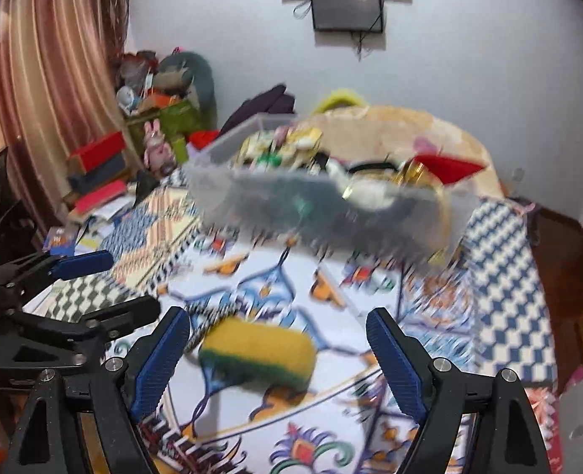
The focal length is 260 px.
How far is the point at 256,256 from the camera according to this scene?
23.7cm

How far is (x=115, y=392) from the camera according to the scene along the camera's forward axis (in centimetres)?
5.0

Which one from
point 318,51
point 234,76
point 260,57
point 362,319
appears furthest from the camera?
point 234,76

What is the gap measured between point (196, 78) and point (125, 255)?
1.69 m

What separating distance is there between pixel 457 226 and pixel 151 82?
199.7 centimetres

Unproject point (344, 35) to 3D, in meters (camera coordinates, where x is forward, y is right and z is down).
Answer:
(1.158, 0.328, -1.172)

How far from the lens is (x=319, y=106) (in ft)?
4.94

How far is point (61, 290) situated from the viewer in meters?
0.22

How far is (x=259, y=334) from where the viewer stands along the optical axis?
13.7 cm

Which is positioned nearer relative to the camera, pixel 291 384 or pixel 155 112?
pixel 291 384

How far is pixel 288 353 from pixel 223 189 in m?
0.16

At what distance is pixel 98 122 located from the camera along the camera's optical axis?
128.4 centimetres

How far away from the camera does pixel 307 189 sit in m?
0.20

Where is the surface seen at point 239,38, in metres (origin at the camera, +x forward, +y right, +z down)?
(1.322, -0.314, -1.308)

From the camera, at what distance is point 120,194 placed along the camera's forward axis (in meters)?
0.80

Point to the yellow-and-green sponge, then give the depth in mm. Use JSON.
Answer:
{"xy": [258, 355], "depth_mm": 129}

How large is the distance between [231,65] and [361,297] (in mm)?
1824

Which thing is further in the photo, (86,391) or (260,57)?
(260,57)
